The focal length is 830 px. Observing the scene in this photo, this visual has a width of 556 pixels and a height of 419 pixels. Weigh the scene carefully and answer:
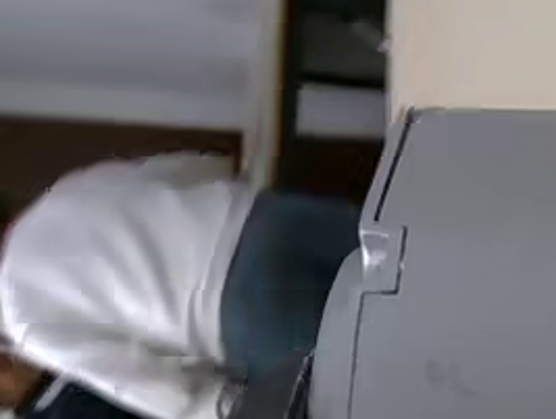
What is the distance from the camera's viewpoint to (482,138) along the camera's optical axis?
0.295 ft

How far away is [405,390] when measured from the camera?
0.070 meters

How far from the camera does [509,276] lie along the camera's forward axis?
0.073 m

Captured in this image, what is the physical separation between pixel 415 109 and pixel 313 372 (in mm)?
35

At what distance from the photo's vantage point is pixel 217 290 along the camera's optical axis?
3.649 feet

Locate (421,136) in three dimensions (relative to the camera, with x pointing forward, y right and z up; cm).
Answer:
(9.1, 1.6, 0.8)

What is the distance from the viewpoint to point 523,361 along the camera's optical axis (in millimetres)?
69

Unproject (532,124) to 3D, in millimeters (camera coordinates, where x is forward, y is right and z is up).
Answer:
(92, 29, 10)

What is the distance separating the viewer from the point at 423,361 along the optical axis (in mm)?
71

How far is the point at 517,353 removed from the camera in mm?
69

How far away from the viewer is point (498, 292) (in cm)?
7.3

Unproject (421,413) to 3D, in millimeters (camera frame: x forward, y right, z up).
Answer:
(69, 12, -17)

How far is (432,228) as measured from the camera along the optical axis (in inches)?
3.09
